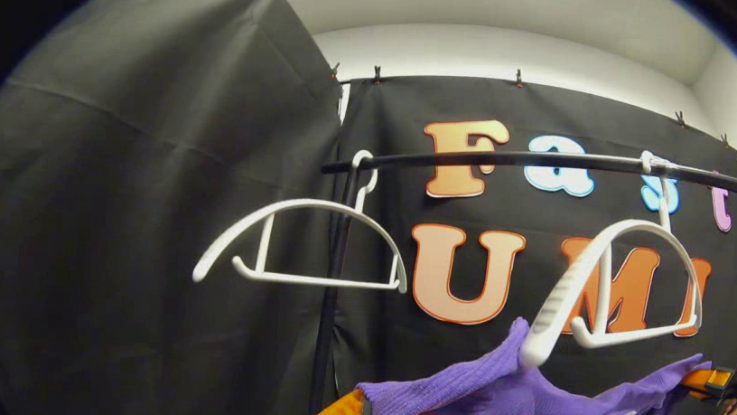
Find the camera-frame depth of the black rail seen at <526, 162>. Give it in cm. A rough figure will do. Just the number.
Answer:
27
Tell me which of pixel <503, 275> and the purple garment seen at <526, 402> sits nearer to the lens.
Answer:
purple garment seen at <526, 402>
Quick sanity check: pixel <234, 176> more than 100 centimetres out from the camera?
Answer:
No
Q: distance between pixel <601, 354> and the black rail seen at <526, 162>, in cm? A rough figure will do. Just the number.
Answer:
82
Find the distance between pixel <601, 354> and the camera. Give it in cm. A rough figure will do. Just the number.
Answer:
56
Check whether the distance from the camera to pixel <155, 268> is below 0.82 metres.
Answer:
Yes
